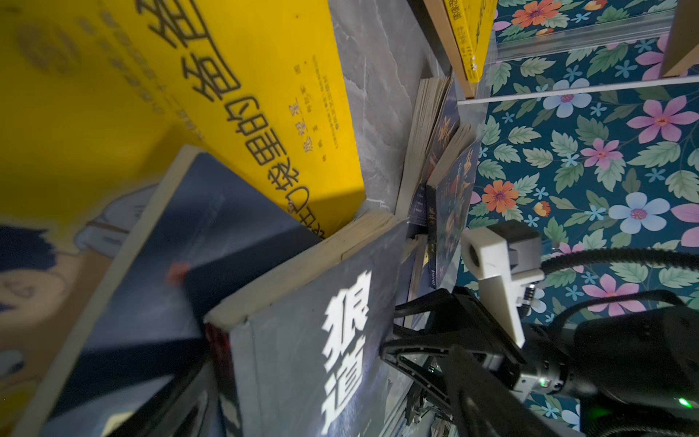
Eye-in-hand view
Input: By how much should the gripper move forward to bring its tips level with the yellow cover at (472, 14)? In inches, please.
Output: Approximately 7.7 inches
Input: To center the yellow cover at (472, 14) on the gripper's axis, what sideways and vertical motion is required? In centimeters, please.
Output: 12.0 centimeters right, 14.2 centimeters up
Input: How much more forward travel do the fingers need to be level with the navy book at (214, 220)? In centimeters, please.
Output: Approximately 1.5 centimeters
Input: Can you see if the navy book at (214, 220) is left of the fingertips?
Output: Yep
